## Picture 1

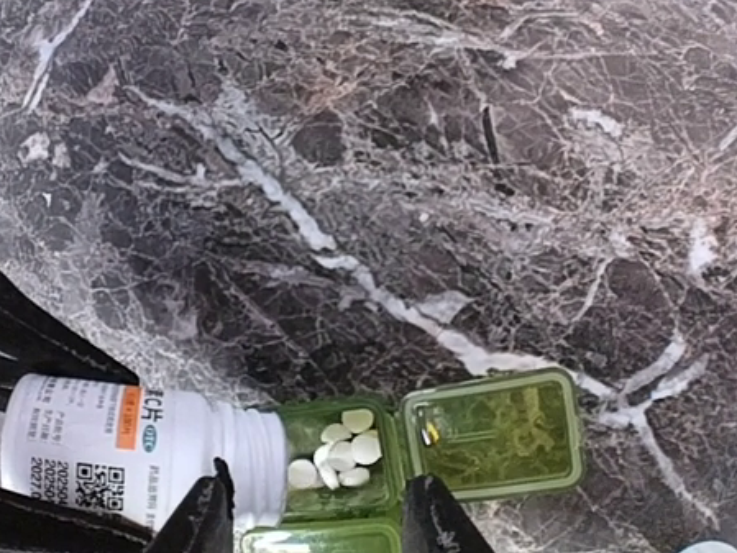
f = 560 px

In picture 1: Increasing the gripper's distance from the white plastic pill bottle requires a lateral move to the right.
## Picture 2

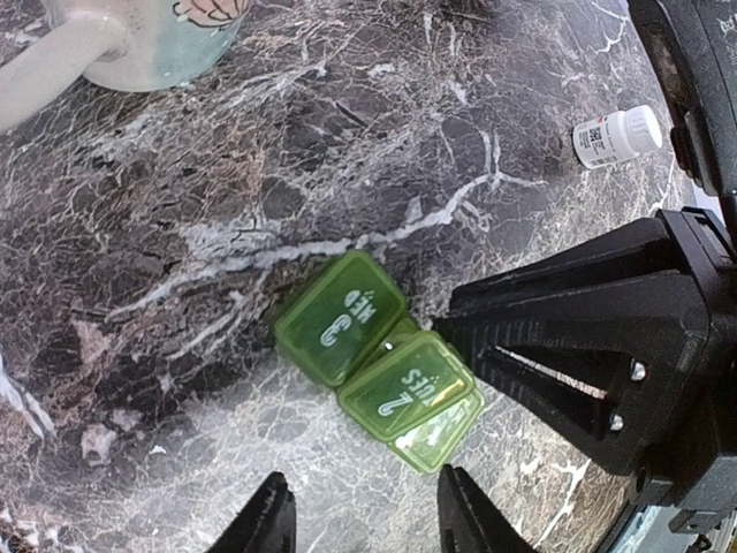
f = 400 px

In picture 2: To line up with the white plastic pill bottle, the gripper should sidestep right.
